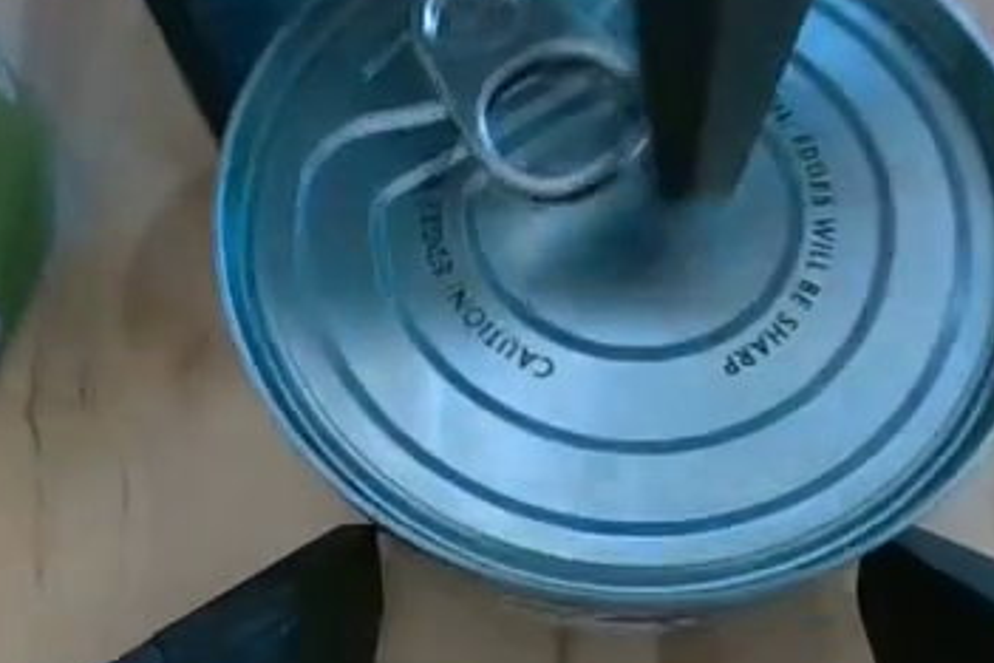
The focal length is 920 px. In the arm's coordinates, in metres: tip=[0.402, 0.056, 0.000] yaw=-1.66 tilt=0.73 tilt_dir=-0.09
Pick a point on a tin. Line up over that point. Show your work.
Tin: pixel (644, 398)
Spot straight below the gripper: (636, 556)
Offset right in the image ≈ -0.001 m
Offset up in the image ≈ 0.011 m
Image right, in the arm's axes = (cos(yaw), sin(yaw)) = (cos(-1.66), sin(-1.66)) = (-0.089, -0.996)
Image up, in the arm's axes = (-sin(yaw), cos(yaw)) = (0.996, -0.089)
Move = offset right × image right + offset up × image up = -0.001 × (-0.089, -0.996) + 0.011 × (0.996, -0.089) = (0.011, 0.000) m
Goal = tip + move = (0.402, 0.056) + (0.011, 0.000) = (0.413, 0.056) m
Length of the move = √(0.011² + 0.000²) = 0.011 m
Already lined up (within 0.02 m)? 0.011 < 0.02, so yes
